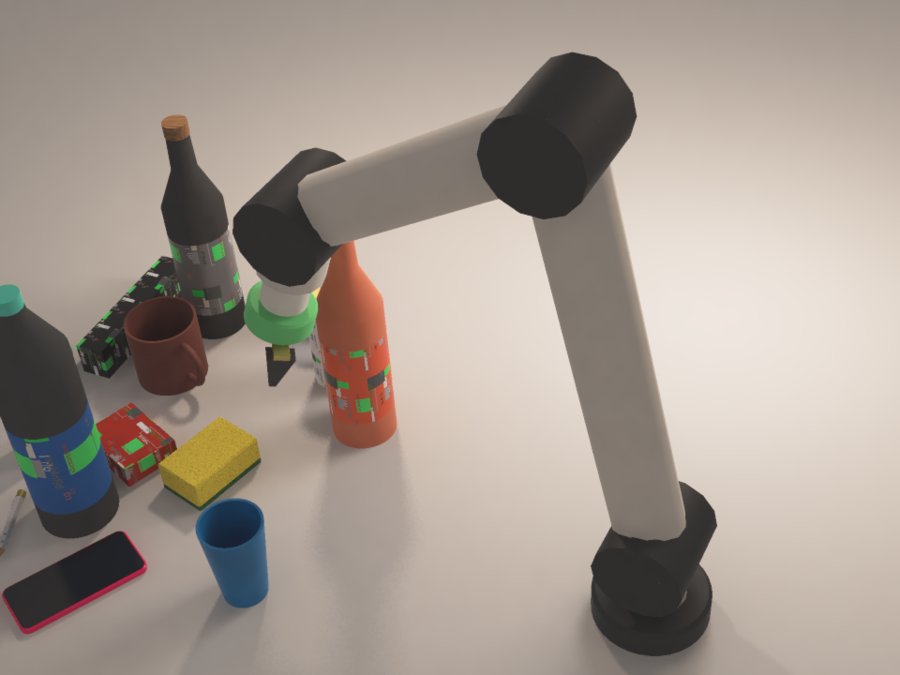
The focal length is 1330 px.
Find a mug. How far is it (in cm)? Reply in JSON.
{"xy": [170, 356], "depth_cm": 158.6}
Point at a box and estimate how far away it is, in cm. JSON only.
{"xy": [133, 443], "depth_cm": 152.6}
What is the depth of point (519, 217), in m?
1.865
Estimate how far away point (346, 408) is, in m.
1.499
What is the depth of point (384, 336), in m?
1.462
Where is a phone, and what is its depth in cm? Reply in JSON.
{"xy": [73, 581], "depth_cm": 140.2}
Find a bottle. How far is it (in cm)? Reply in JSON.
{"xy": [355, 353], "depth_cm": 144.3}
